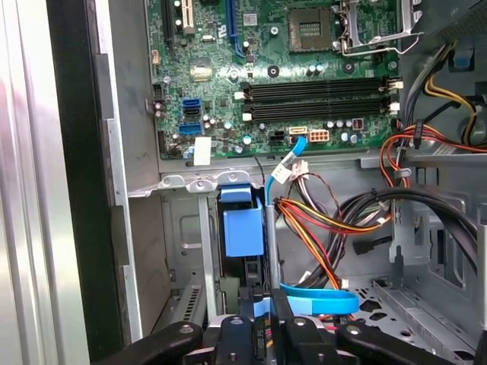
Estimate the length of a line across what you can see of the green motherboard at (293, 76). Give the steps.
Real size ≈ 24.1 cm
Opposite edges: (152, 79), (397, 75)
Size in the image = √((397 - 152)² + (79 - 75)²) = 245 px
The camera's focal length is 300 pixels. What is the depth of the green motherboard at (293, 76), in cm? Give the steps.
Distance from the camera = focal length · real size / size in the image = 300 · 24.1 / 245 = 29.5 cm
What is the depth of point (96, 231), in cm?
15.1
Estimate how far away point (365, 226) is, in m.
0.257
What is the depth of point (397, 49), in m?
0.286
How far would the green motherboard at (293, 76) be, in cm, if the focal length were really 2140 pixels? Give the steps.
Distance from the camera = focal length · real size / size in the image = 2140 · 24.1 / 245 = 210.5 cm
